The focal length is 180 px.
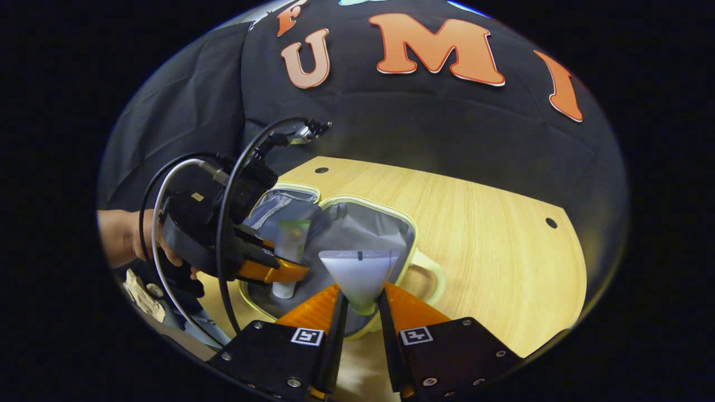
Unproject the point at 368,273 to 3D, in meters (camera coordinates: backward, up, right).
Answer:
(-0.101, -0.046, 0.004)

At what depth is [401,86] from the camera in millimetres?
407

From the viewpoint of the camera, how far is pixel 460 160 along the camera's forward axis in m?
0.492

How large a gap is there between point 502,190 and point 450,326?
626 mm

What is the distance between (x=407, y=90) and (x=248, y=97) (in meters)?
0.814

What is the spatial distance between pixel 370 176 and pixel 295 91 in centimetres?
52.0

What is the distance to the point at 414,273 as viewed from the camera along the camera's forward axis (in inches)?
11.23

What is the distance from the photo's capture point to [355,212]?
0.391 meters

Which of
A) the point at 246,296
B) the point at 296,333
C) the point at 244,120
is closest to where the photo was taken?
the point at 296,333

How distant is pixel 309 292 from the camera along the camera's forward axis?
259mm

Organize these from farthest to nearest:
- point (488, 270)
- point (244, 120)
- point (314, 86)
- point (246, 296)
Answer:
1. point (244, 120)
2. point (314, 86)
3. point (488, 270)
4. point (246, 296)

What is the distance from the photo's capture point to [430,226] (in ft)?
1.280

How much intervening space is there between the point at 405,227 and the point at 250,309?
0.346 metres

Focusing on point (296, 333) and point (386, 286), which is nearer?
point (296, 333)

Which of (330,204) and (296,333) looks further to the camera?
(330,204)

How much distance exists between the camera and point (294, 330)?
0.064 meters

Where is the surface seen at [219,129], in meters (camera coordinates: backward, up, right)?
(-0.609, 0.439, -0.711)

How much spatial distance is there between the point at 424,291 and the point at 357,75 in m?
0.674

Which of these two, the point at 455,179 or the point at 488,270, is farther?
the point at 455,179

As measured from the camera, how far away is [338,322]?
8.2 cm

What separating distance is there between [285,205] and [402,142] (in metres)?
0.429

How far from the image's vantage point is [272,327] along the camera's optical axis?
0.063m

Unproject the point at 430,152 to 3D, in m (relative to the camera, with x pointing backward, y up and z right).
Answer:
(-0.530, 0.199, 0.225)
